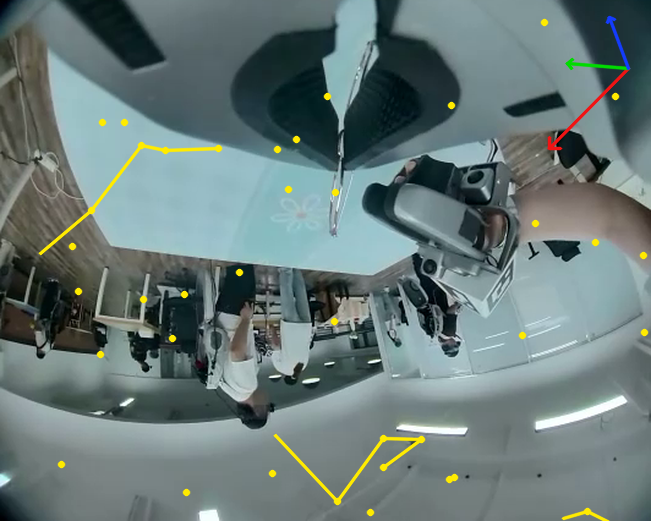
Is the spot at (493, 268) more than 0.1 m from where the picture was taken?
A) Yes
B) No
A
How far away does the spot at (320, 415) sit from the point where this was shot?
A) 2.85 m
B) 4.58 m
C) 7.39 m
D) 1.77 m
A
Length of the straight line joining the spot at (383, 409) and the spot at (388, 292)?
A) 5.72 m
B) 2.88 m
B
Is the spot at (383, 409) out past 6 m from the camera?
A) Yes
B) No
B
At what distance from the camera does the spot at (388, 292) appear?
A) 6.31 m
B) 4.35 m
B
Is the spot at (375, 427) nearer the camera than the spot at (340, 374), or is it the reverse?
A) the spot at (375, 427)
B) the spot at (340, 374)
A
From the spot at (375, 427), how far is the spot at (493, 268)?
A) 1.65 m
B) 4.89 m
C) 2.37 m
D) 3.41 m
B
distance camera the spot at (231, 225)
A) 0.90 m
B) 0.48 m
B
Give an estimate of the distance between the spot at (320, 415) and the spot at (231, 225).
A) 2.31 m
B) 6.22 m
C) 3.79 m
C
